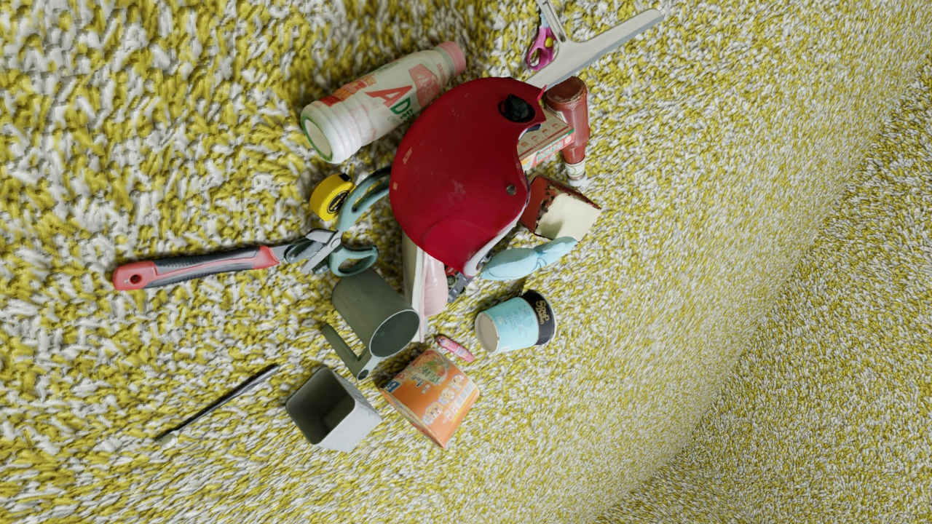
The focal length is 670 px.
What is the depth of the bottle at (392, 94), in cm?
73.5
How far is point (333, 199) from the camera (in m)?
0.771
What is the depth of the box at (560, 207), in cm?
111.0
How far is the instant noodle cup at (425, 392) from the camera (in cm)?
113.6
